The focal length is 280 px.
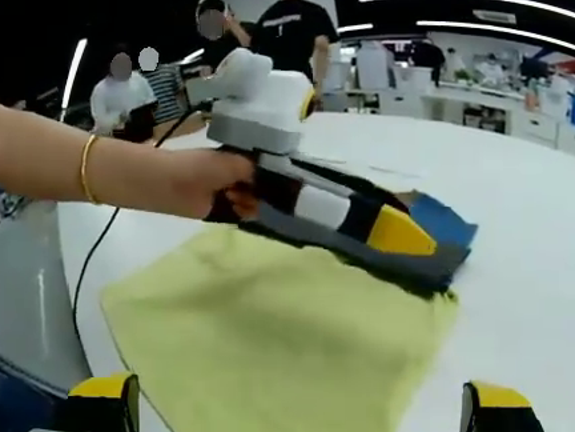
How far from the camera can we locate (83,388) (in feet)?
0.22

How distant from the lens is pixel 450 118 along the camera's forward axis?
3.98 metres

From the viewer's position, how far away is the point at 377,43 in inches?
84.79

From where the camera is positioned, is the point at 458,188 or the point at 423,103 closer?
the point at 458,188

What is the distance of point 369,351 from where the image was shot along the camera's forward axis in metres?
0.20

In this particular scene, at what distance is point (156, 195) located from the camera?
20.6cm

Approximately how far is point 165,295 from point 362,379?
0.24m

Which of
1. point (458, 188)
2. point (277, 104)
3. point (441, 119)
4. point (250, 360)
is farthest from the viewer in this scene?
point (441, 119)

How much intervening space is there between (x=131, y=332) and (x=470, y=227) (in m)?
0.43

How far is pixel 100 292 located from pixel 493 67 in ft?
21.62

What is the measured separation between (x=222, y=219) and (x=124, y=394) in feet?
0.56

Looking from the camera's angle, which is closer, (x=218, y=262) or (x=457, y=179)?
(x=218, y=262)

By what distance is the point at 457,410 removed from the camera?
13.7 centimetres

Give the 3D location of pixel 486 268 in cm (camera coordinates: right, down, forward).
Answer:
(22.2, 5.2, 25.5)

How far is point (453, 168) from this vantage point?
51.1cm

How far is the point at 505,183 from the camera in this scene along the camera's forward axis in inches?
17.05

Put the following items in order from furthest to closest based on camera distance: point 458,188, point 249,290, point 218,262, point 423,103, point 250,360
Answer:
point 423,103 > point 458,188 > point 218,262 > point 249,290 > point 250,360

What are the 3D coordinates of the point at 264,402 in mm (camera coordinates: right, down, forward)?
(-18, 135, 174)

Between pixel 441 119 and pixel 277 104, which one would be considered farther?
pixel 441 119

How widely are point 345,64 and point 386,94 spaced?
1.864 feet

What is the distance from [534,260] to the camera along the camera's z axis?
244mm

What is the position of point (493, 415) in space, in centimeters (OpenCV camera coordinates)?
(6.8, 6.2, 5.6)

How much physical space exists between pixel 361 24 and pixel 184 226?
634.3 cm
